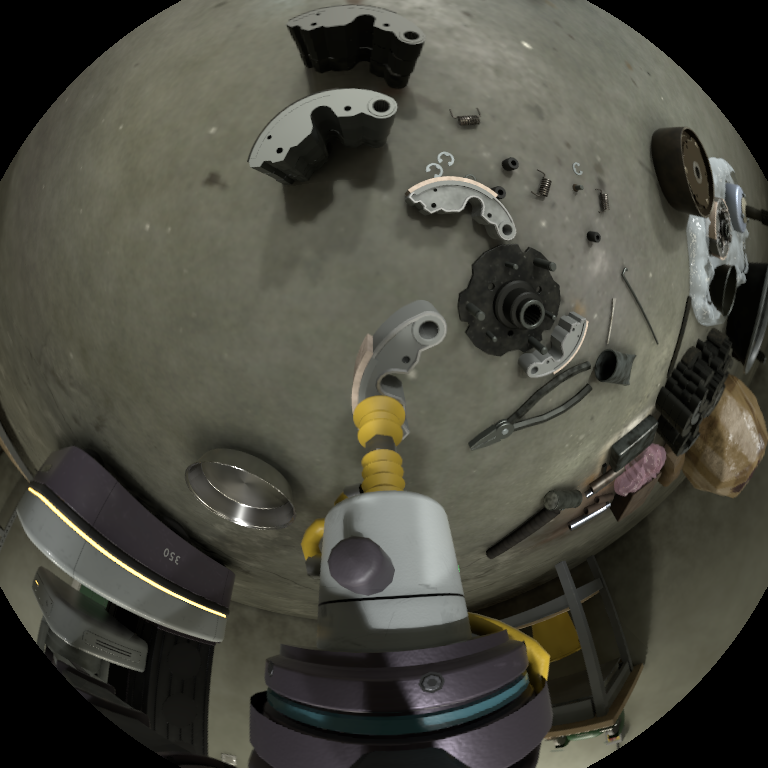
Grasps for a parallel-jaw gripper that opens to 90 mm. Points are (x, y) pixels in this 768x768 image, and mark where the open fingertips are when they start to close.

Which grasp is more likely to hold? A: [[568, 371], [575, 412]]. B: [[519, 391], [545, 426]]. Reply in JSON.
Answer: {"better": "B", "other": "finger_hits_object"}

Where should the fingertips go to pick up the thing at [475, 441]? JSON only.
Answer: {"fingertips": [[532, 378], [543, 426]]}

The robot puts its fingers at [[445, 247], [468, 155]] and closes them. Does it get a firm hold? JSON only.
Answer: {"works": true}

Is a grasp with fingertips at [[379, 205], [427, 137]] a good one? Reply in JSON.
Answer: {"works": false, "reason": "slips"}

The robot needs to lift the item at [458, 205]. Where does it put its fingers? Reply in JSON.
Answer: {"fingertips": [[453, 230], [469, 170]]}

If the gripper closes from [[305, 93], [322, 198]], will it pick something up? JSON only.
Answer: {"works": true}

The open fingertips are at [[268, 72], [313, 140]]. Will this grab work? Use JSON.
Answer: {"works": false, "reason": "finger_hits_object"}

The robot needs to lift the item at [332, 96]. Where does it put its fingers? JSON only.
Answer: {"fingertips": [[313, 88], [336, 186]]}

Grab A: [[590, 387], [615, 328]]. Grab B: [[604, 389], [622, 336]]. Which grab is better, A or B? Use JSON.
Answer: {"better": "B", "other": "blocked"}

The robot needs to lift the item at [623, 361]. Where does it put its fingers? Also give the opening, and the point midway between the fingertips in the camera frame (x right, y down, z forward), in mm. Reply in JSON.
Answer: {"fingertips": [[608, 385], [628, 343]], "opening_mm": 58, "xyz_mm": [283, -23, 225]}

